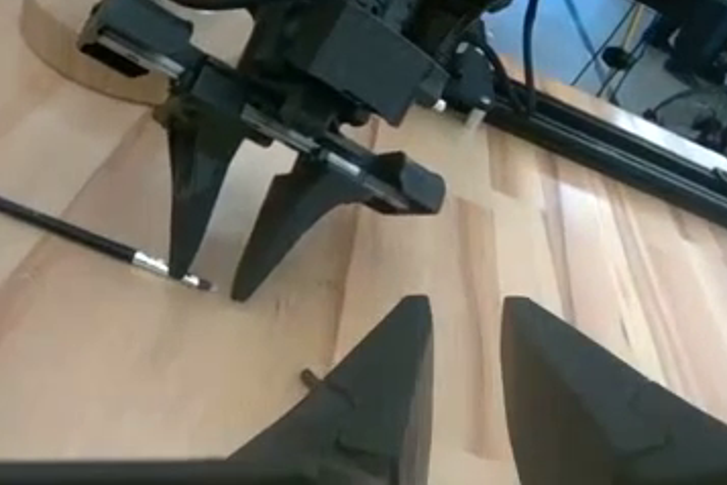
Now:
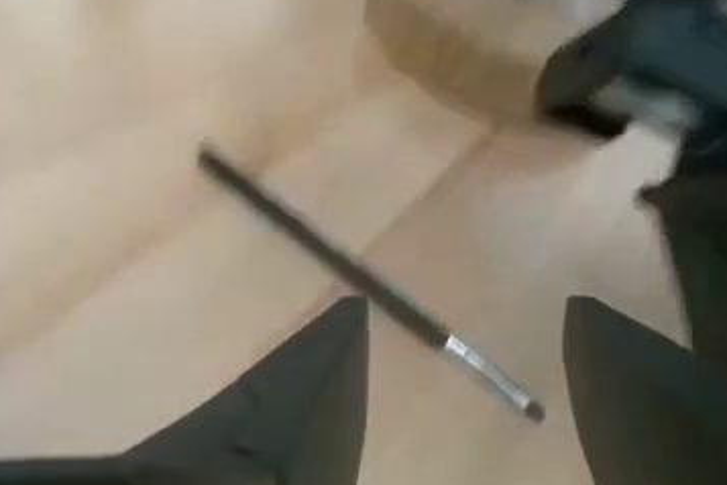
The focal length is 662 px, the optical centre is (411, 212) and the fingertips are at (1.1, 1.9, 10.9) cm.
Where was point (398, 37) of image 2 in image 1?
[55, 52]
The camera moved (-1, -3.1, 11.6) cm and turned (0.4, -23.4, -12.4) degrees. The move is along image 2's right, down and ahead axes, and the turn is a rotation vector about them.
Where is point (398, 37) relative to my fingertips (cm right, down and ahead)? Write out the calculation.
Same point in image 1: (55, 52)
Lens distortion: small, but the parallax is too slight for a reliable depth
Depth ≈ 29.4 cm
Right of the camera = (x - centre x) * depth / focal length = (398 - 411) * 29.4 / 662 = -0.6 cm
Down from the camera = (y - centre y) * depth / focal length = (37 - 212) * 29.4 / 662 = -7.8 cm
From the fingertips = (right, down, depth) - fingertips = (-0.6, -7.8, 29.4) - (1.1, 1.9, 10.9) = (-1.7, -9.7, 18.5) cm
Is that point where the fingertips would close? no
